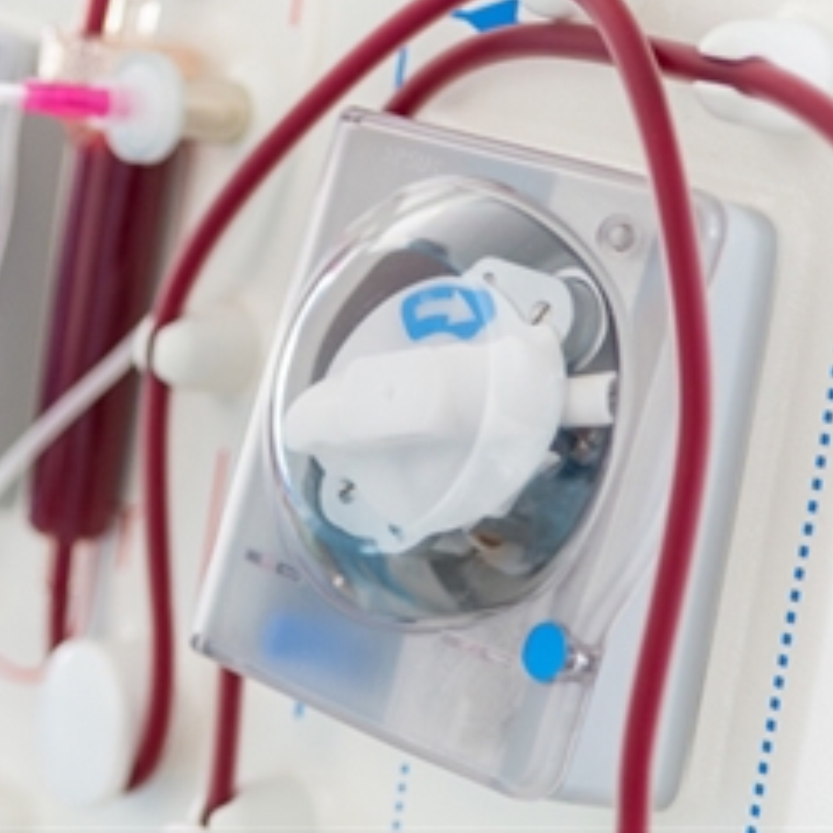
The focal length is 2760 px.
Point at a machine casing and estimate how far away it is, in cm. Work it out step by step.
Location: (600, 561)
Opposite edges: (432, 757), (600, 169)
Size in pixels = sqrt((600 - 432)**2 + (757 - 169)**2) = 612 px
True size ~ 13.8 cm
Depth = focal length * true size / size in pixels = 2760 * 13.8 / 612 = 62.2 cm
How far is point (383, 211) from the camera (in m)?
0.656
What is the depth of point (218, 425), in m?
0.757
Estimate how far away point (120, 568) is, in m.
0.798
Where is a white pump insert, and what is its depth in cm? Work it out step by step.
Location: (442, 404)
Opposite edges: (323, 505), (568, 299)
Size in pixels = sqrt((568 - 323)**2 + (505 - 299)**2) = 320 px
True size ~ 7.1 cm
Depth = focal length * true size / size in pixels = 2760 * 7.1 / 320 = 61.2 cm
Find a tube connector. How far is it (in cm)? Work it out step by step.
Location: (148, 106)
Opposite edges: (26, 99), (250, 113)
Size in pixels = sqrt((250 - 26)**2 + (113 - 99)**2) = 224 px
True size ~ 6.0 cm
Depth = focal length * true size / size in pixels = 2760 * 6.0 / 224 = 73.9 cm
